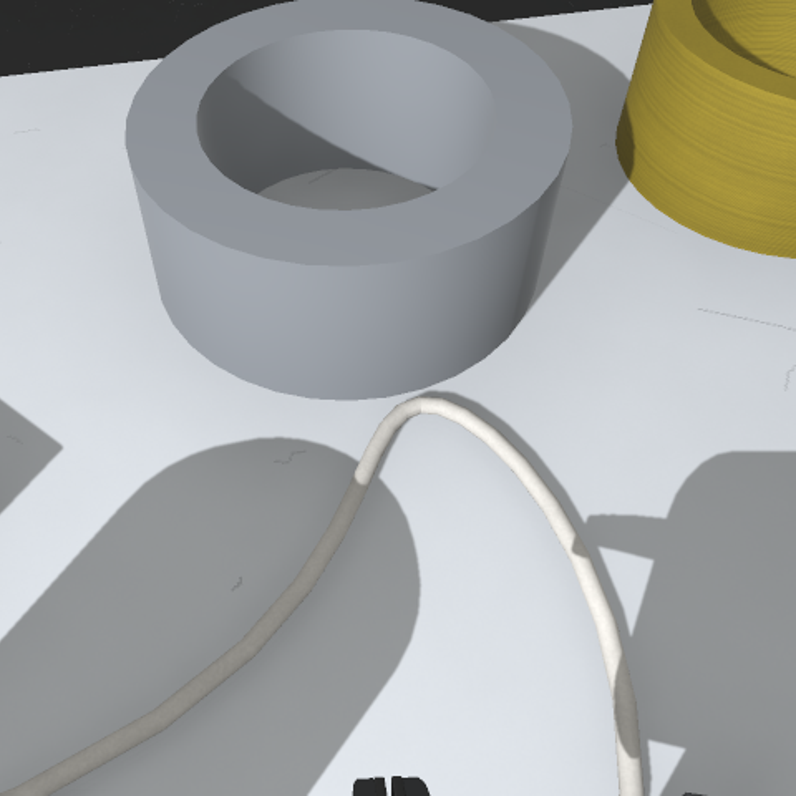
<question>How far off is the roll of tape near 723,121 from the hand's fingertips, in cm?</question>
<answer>20.0 centimeters</answer>
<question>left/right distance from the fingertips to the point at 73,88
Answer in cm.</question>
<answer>8.7 centimeters left</answer>
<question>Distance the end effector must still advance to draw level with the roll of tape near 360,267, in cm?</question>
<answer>9.6 centimeters</answer>
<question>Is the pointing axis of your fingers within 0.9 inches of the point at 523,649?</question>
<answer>no</answer>
